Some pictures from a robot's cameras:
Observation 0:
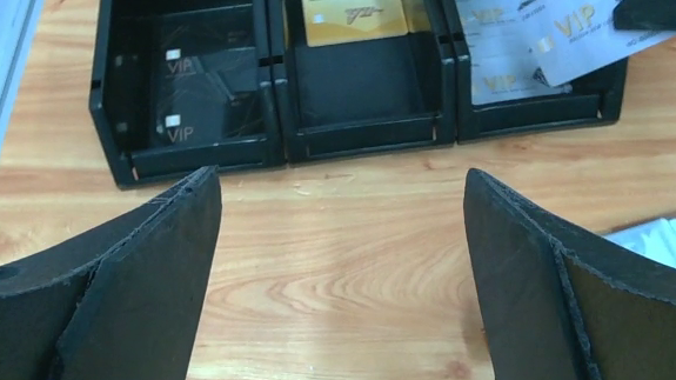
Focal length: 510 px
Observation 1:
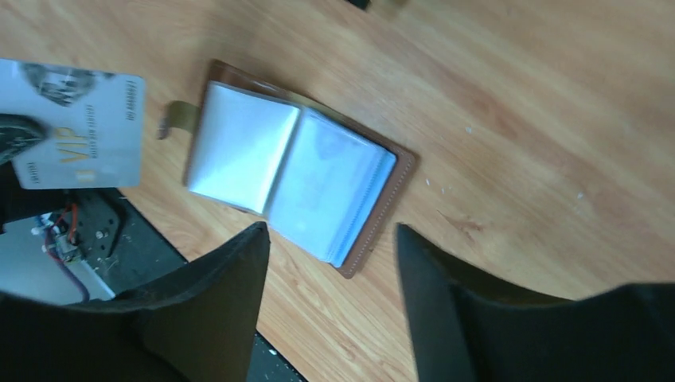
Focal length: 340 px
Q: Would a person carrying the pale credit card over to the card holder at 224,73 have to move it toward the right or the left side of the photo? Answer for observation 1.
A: Right.
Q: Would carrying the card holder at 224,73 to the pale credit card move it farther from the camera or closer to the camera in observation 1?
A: Closer.
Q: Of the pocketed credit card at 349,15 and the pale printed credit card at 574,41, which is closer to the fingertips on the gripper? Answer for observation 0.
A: The pale printed credit card.
